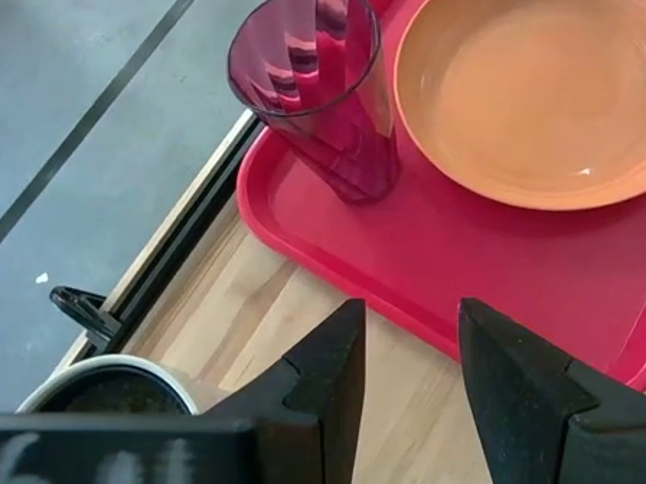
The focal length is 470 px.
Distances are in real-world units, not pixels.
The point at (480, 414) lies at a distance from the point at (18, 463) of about 7 centimetres.
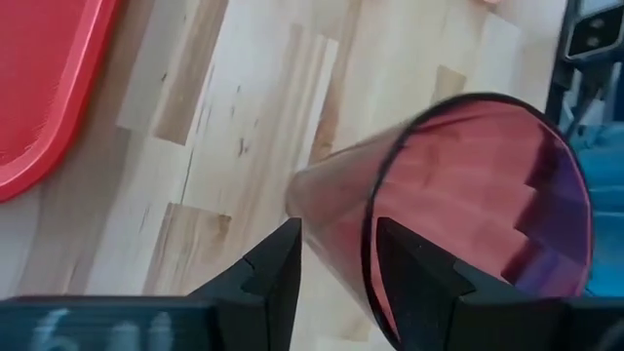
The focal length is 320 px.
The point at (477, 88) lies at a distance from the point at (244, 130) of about 22 centimetres.
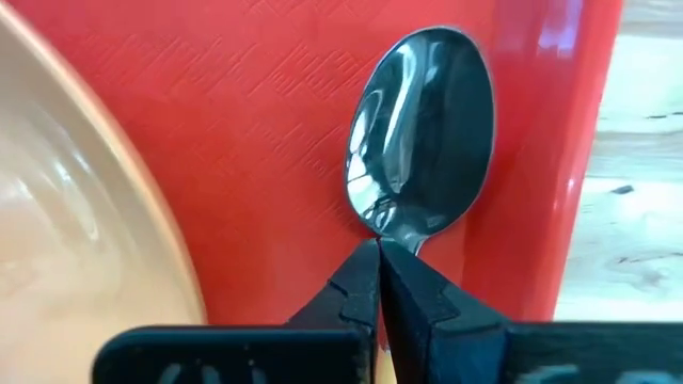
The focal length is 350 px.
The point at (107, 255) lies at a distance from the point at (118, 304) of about 2 centimetres.
